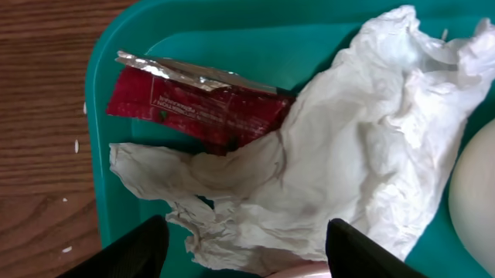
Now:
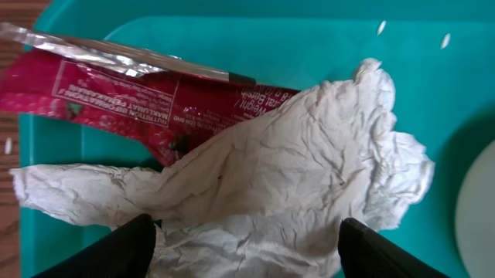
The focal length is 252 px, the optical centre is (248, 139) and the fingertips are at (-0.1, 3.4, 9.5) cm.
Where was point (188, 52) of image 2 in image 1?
[214, 60]
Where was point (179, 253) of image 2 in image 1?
[224, 227]
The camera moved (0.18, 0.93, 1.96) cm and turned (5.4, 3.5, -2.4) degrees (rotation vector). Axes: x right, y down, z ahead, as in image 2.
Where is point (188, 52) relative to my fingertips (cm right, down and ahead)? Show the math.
Same point in image 1: (214, 60)
Lens distortion: small
With the camera's turn undone = (214, 60) rotated by (-5.4, -3.5, 2.4) degrees = (202, 83)
Parallax in y = 83 - 52 = 31 px
Pixels from centre = 83 - 139 = -56 px
Depth = (focal length * move down - pixels from centre * move ahead) / parallax = (252 * 0.93 - (-56) * 1.96) / 31 = (234.36 - (-109.76)) / 31 = 344.12 / 31 = 11.1 cm
Right of the camera = (x - centre x) * depth / focal length = (188 - 248) * 11.1 / 252 = -2.6 cm
Down from the camera = (y - centre y) * depth / focal length = (52 - 139) * 11.1 / 252 = -3.8 cm
Offset = (right, down, depth) - fingertips = (-2.6, -3.8, 11.1) - (-0.1, 3.4, 9.5) = (-2.5, -7.2, 1.6) cm
Between the fingers? no
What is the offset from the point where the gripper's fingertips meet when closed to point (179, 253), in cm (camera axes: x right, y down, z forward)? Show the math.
Same point in image 1: (224, 227)
Lens distortion: small, but the parallax is too slight for a reliable depth
Estimated depth ~ 10.0 cm
Right of the camera = (x - centre x) * depth / focal length = (179 - 248) * 10.0 / 252 = -2.7 cm
Down from the camera = (y - centre y) * depth / focal length = (253 - 139) * 10.0 / 252 = 4.5 cm
Offset = (right, down, depth) - fingertips = (-2.7, 4.5, 10.0) - (-0.1, 3.4, 9.5) = (-2.6, 1.1, 0.5) cm
Between the fingers? maybe
